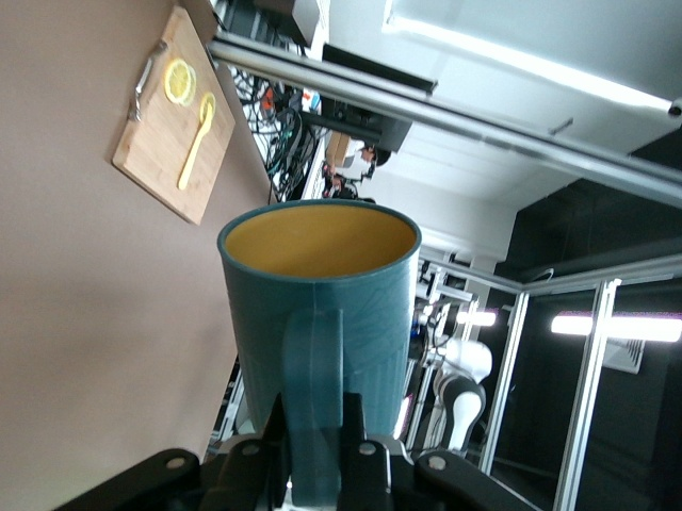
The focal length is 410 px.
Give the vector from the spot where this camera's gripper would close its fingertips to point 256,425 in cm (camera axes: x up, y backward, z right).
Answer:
(-0.5, -0.3, -2.5)

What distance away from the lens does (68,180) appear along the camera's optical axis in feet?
1.50

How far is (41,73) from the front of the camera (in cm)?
38.0

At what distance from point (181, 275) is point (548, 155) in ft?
2.48

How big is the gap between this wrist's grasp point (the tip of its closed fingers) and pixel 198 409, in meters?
1.40

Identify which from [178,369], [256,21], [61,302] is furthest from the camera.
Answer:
[178,369]

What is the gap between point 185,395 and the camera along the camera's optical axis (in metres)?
1.19

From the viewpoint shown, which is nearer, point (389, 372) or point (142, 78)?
point (389, 372)

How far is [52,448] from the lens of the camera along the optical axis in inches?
22.95

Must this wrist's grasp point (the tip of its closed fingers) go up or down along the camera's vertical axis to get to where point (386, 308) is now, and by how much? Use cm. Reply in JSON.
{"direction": "up", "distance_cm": 4.7}

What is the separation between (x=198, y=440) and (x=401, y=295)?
1654mm

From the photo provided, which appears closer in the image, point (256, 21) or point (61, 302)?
point (61, 302)

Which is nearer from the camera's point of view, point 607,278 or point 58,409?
point 58,409

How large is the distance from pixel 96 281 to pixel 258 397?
51.8 cm

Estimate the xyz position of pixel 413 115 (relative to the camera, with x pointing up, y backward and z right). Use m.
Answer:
(0.260, -0.739, 0.125)

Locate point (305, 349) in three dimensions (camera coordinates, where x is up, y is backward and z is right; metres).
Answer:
(-0.025, -0.115, -0.011)

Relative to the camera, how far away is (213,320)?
49.65 inches

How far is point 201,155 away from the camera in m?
0.76

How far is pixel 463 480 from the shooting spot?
0.10m

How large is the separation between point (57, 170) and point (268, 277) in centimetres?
42.7

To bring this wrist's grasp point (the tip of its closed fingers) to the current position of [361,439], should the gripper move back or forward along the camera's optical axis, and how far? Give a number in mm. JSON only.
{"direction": "back", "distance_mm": 41}

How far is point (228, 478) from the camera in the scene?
99mm

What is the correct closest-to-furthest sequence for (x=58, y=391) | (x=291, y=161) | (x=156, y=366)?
(x=58, y=391) → (x=156, y=366) → (x=291, y=161)

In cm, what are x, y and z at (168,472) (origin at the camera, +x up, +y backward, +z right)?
(-5.4, -10.5, -4.5)

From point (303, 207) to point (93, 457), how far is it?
77.2 cm

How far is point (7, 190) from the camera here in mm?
382

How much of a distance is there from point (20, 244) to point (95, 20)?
244mm
